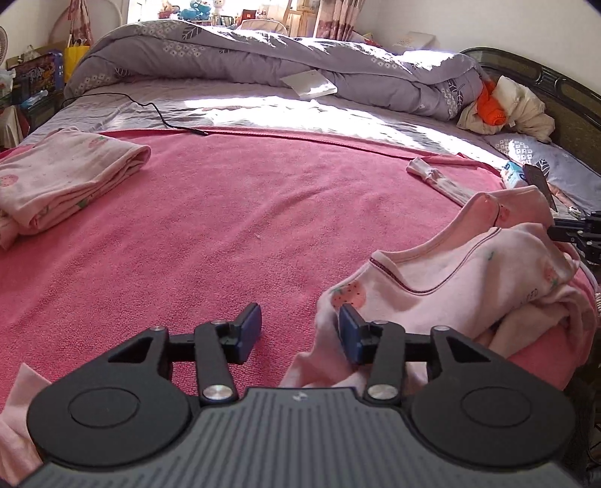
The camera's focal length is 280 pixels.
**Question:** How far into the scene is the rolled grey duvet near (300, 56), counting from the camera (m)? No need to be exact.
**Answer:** ~0.83m.

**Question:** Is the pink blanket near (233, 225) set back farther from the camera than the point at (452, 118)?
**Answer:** No.

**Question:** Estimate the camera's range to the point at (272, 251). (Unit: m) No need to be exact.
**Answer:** ~0.23m.

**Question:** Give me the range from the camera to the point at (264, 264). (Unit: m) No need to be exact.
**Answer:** ~0.21m.

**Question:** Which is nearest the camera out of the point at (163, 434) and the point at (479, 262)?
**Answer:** The point at (163, 434).

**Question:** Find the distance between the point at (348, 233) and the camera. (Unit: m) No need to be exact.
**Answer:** ~0.27m.

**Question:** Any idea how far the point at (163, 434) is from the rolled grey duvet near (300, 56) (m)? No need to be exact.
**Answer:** ~1.05m.

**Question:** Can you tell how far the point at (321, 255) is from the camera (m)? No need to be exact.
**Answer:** ~0.23m.

